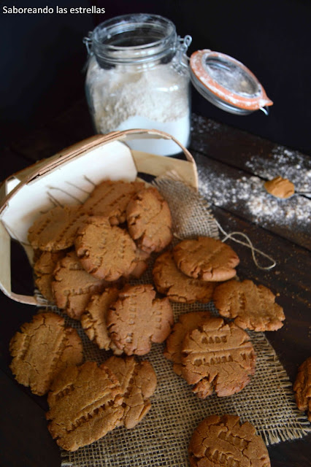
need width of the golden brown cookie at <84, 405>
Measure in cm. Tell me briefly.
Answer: Close to 6.3 cm.
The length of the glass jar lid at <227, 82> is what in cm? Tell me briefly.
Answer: around 9.1 cm
